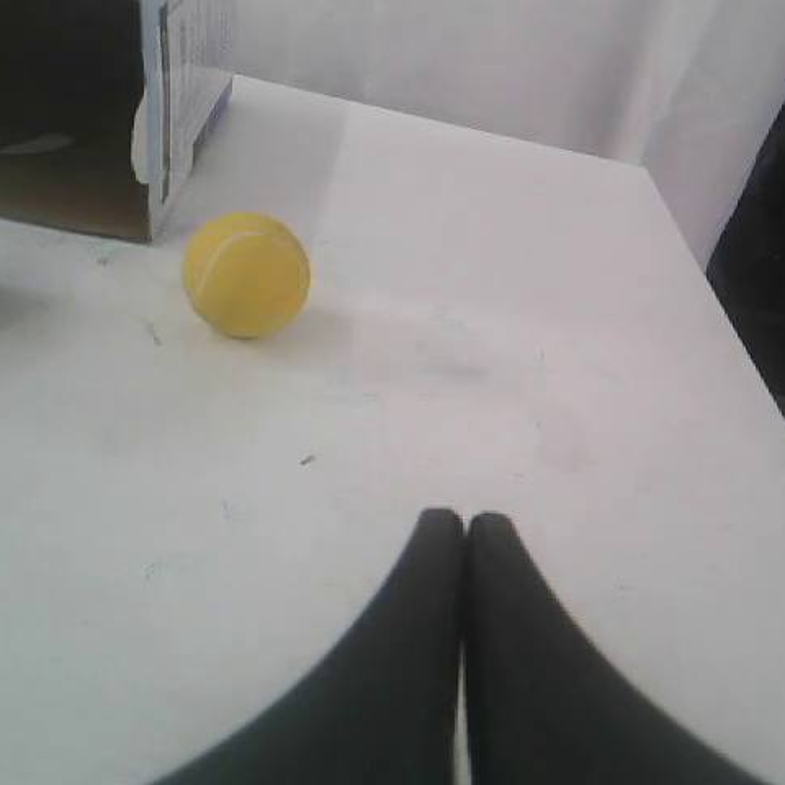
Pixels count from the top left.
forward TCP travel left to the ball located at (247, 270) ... 26.6 centimeters
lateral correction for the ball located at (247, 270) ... 9.8 centimeters left
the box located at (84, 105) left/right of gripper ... left
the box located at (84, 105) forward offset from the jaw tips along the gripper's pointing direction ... 31.8 centimeters
